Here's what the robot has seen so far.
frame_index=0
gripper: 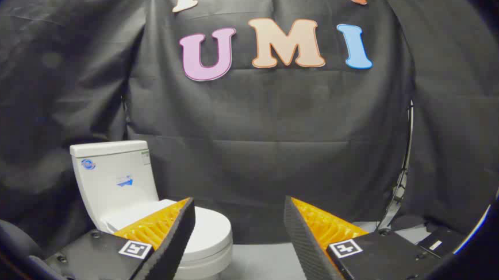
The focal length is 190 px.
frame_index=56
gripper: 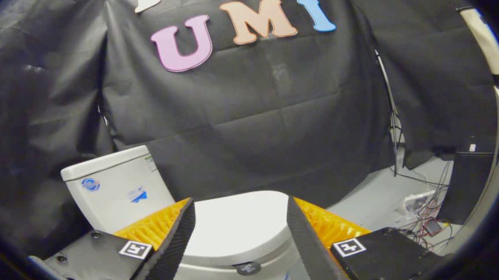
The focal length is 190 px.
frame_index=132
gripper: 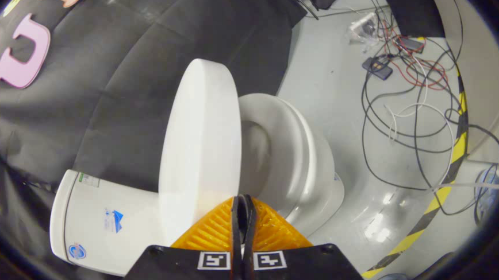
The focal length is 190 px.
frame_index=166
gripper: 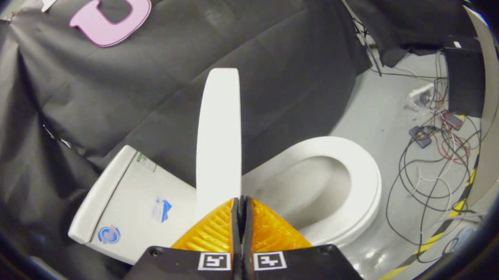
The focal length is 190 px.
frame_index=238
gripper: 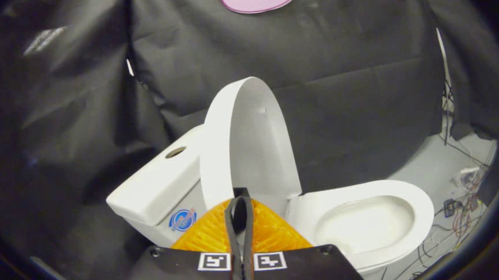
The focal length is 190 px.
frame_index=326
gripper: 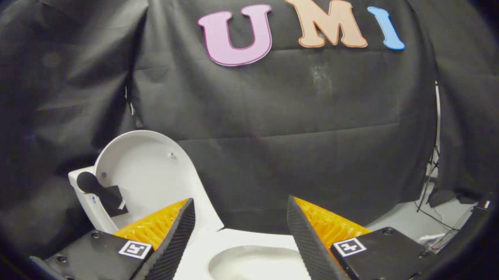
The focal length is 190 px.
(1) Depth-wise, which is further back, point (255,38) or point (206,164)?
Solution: Point (206,164) is further away.
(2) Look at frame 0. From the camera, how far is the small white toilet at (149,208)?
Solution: The depth is 642 mm.
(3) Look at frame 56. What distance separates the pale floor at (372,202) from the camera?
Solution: The depth is 800 mm.
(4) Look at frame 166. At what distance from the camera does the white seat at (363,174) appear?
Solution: Approximately 293 mm.
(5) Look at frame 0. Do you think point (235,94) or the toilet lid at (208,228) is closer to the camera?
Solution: Pretty sure it's the toilet lid at (208,228).
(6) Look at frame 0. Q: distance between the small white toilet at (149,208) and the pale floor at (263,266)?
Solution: roughly 594 mm
